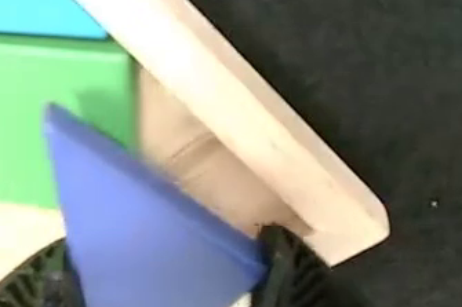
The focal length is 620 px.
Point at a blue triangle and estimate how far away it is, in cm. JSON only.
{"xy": [160, 265], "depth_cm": 11.8}
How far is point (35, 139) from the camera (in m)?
0.121
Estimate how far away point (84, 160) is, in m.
0.108
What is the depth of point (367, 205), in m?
0.119
